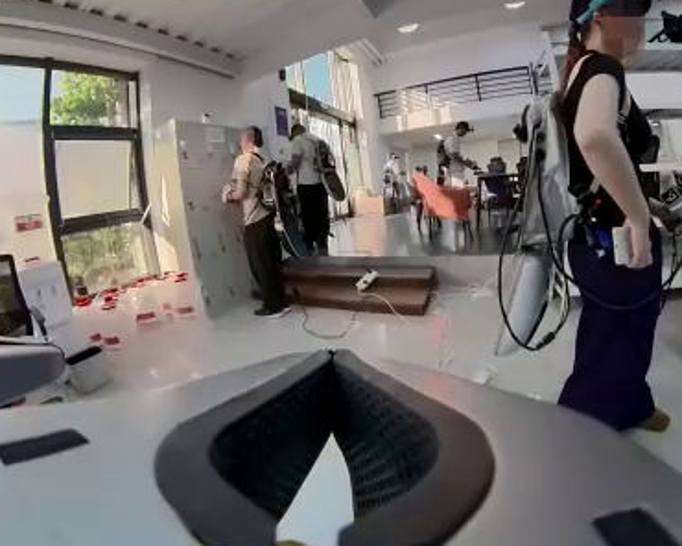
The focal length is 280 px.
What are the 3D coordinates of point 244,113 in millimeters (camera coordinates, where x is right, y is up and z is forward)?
(-1309, 2087, 3192)

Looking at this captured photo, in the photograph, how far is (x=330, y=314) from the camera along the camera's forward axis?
241.7 centimetres

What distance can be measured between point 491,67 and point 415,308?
20.709 ft

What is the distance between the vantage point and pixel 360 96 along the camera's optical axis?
5864 millimetres

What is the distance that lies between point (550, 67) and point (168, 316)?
3.579 m

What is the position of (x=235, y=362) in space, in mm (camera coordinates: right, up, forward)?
(-708, -618, 1821)

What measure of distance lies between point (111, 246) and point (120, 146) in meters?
0.999

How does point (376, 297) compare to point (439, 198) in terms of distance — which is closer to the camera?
point (376, 297)

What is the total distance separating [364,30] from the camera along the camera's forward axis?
6.936 feet

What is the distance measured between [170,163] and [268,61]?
1.812 m

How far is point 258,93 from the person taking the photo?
338.5 centimetres

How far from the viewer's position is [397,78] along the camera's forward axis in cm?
571.3

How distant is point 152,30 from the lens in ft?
5.732

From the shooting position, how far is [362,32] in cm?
213.2

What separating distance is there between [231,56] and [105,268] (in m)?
2.846

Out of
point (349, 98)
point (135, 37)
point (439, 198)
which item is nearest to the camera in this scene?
point (135, 37)

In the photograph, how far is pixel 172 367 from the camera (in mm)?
1774

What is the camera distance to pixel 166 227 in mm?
2368

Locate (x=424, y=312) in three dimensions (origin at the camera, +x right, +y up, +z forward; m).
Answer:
(0.668, -0.327, 2.204)

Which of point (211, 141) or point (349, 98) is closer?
point (211, 141)

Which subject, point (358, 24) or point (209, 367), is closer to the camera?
point (209, 367)

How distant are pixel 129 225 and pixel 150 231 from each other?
21.7cm

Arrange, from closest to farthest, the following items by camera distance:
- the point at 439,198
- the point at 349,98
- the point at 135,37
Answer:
1. the point at 135,37
2. the point at 439,198
3. the point at 349,98
